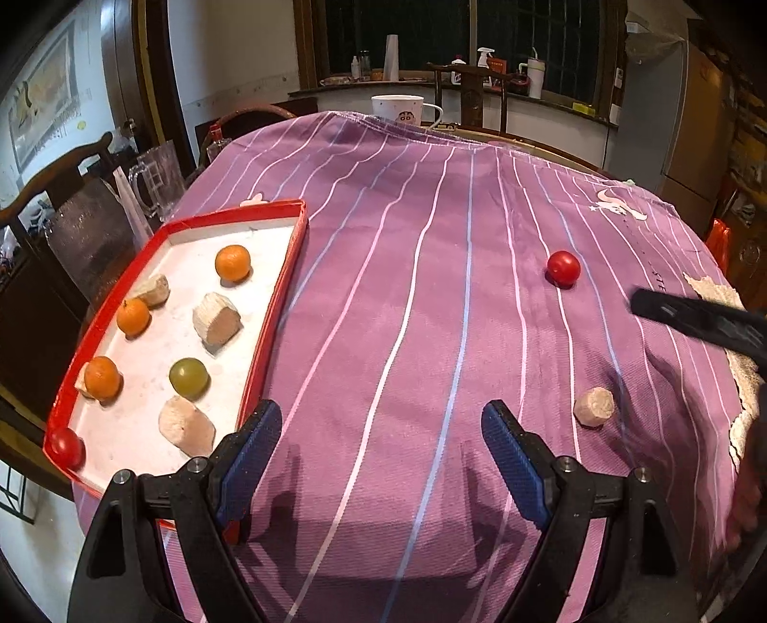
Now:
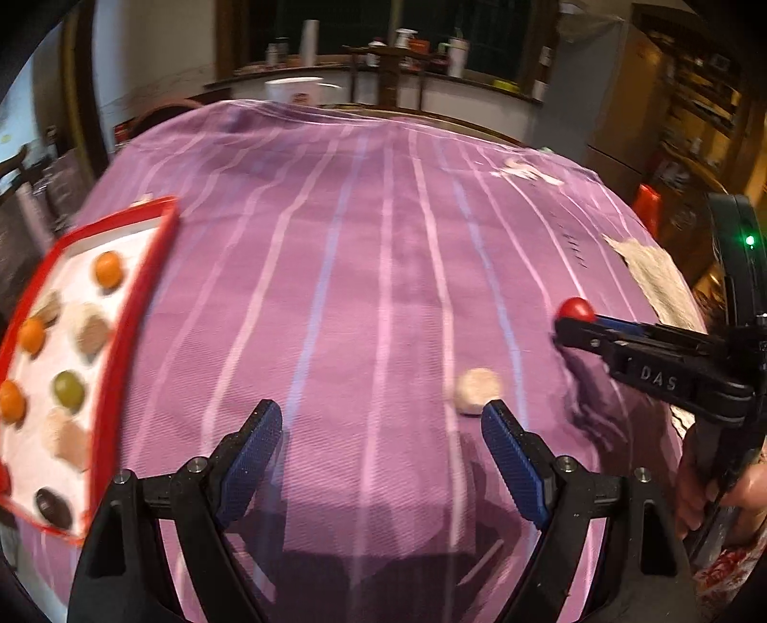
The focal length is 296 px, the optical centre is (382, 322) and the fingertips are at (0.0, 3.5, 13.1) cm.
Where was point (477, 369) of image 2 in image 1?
[598, 388]
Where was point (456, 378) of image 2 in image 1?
[579, 395]
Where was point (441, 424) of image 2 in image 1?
[569, 432]
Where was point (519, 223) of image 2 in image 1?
[616, 258]
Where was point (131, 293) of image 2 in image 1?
[275, 291]
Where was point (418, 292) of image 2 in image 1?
[545, 319]
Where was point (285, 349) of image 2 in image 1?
[438, 360]
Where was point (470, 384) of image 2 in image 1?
[592, 400]
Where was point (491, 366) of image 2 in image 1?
[606, 387]
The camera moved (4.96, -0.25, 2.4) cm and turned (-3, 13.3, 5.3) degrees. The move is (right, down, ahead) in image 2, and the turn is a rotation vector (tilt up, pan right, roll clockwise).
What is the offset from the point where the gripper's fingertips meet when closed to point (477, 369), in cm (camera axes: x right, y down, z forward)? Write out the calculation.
Match in image 1: (598, 388)
Lens distortion: too large to triangulate
Depth ≈ 14.8 cm
Right of the camera ≈ 5.0 cm
Down from the camera ≈ 2.5 cm
From the fingertips = (right, down, depth) - fingertips = (5.0, 2.5, 14.8) - (0.0, 3.5, 13.1) = (5.0, -1.0, 1.7) cm
Would the fingertips close on that exact spot? no
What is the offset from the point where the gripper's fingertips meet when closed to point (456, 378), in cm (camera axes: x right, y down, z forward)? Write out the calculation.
Match in image 1: (579, 395)
Lens distortion: too large to triangulate
Depth ≈ 16.2 cm
Right of the camera ≈ 4.2 cm
Down from the camera ≈ 3.2 cm
From the fingertips = (right, down, depth) - fingertips = (4.2, 3.2, 16.2) - (0.0, 3.5, 13.1) = (4.2, -0.3, 3.1) cm
Would the fingertips close on that exact spot? no
